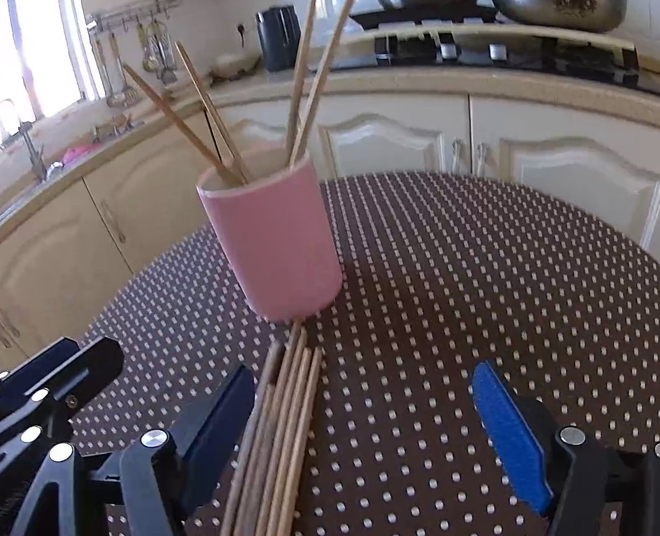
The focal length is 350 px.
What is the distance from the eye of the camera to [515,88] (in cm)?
44.1

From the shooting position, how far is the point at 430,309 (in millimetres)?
242

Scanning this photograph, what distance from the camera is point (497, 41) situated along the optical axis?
0.552 metres

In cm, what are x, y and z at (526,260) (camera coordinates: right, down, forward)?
(15.8, -0.6, 25.5)

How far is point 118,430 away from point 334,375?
17.2cm

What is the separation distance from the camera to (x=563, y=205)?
301mm

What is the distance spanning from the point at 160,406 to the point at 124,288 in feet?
0.618

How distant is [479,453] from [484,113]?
1.744ft

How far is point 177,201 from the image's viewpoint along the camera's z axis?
1.007m

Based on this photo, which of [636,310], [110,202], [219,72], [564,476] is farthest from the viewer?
[219,72]

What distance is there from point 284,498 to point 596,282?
0.865 feet

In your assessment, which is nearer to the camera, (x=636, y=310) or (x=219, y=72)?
(x=636, y=310)

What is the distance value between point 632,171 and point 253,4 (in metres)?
1.606

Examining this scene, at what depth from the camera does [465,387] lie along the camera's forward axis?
0.620ft

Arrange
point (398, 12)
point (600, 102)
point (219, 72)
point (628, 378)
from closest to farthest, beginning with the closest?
point (628, 378), point (600, 102), point (398, 12), point (219, 72)

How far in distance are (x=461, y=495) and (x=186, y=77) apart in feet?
5.219

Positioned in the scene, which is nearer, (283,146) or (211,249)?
(283,146)

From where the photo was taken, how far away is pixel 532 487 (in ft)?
0.196

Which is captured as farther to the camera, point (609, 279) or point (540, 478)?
point (609, 279)

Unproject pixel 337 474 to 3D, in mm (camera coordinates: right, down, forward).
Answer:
(2, 110, 166)

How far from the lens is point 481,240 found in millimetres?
288

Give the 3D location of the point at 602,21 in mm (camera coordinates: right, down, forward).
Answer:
(492, -472, 386)

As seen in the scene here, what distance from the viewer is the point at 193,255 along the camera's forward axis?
1.219 ft
